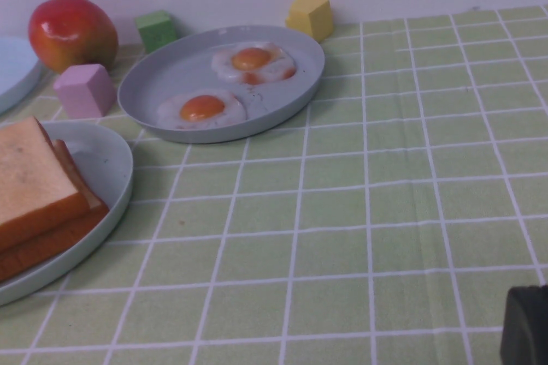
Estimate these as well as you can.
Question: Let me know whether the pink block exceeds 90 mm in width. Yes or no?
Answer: No

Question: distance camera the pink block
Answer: The pink block appears at a camera distance of 432 mm.

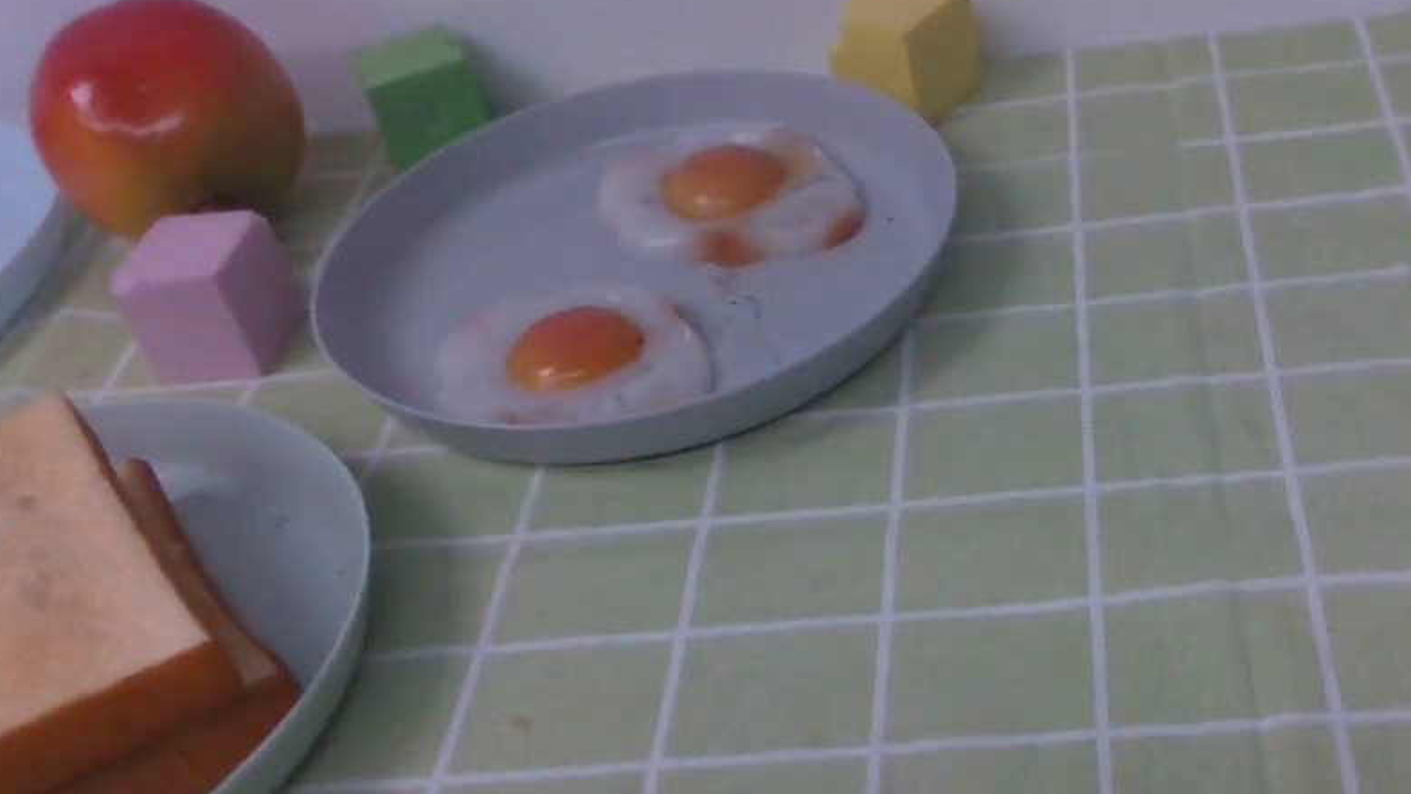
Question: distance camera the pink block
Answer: The pink block appears at a camera distance of 455 mm.

